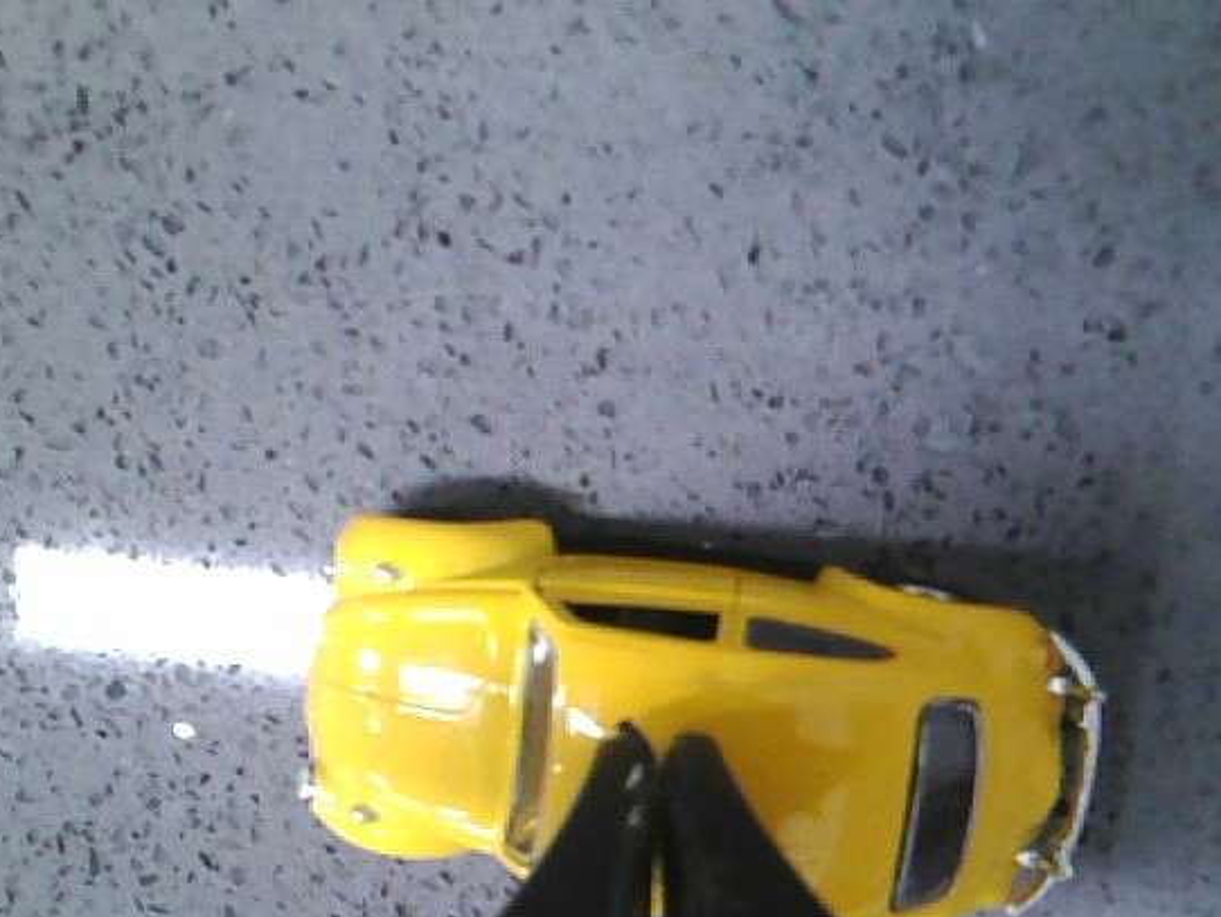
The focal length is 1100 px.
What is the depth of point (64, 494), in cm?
17.5
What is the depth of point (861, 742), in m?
0.130
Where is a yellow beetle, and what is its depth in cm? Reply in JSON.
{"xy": [904, 731], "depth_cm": 13.2}
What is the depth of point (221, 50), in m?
0.166
